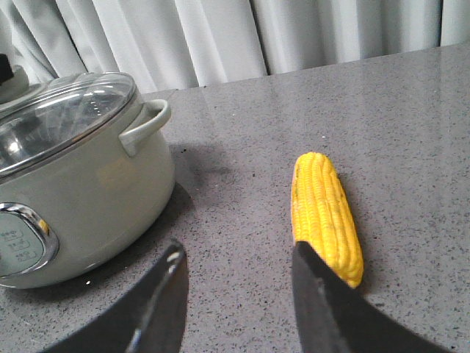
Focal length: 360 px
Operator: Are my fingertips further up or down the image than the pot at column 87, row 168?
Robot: Down.
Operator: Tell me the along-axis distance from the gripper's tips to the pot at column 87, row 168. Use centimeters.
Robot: 20.3 centimeters.
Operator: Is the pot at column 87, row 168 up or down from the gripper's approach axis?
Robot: Down.
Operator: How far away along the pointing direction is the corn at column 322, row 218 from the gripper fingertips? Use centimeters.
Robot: 15.1 centimeters.
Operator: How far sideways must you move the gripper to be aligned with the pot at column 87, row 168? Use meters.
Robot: Left 0.131 meters.
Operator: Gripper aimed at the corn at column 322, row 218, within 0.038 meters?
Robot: No.
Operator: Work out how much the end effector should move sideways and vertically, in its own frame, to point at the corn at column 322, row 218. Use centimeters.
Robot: Right 6.7 centimeters, then down 6.5 centimeters.
